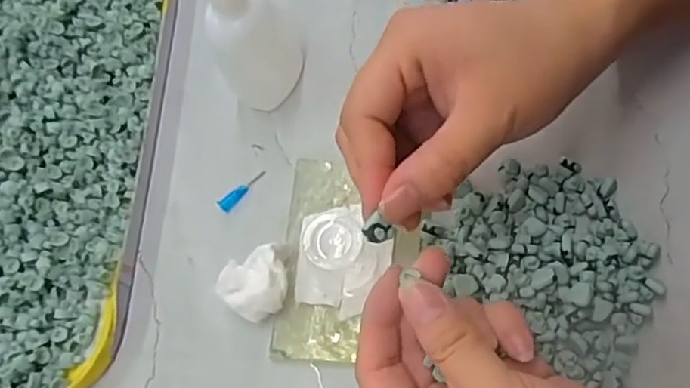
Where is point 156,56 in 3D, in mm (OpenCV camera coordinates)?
(-104, -77, 358)

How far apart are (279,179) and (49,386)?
5.92 inches

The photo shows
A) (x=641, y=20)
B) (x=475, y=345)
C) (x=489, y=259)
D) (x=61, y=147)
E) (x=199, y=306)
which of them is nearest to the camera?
(x=475, y=345)

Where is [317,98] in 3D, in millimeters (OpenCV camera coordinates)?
(-14, -54, 347)

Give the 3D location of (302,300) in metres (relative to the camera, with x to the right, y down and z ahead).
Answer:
(-0.020, 0.054, 0.295)

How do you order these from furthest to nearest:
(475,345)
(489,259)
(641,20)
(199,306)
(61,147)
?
(61,147), (199,306), (489,259), (641,20), (475,345)

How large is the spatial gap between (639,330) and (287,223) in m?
0.186

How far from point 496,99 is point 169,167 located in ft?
0.641

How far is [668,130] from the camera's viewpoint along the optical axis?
0.980 feet

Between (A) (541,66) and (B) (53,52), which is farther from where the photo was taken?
(B) (53,52)

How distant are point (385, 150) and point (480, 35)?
0.180 ft

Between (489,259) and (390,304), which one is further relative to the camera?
(489,259)

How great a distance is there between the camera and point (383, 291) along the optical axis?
0.221 meters

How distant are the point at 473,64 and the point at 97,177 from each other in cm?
21.7

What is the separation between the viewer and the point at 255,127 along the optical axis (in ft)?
1.124

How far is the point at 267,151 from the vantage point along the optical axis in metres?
0.338

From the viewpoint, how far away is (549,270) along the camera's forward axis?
26.1cm

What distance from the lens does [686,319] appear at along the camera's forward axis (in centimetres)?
25.7

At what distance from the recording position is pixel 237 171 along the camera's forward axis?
0.335 m

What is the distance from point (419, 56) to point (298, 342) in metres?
0.152

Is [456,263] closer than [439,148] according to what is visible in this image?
No

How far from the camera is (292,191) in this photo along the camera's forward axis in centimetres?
32.7

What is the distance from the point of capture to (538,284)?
26.1 cm
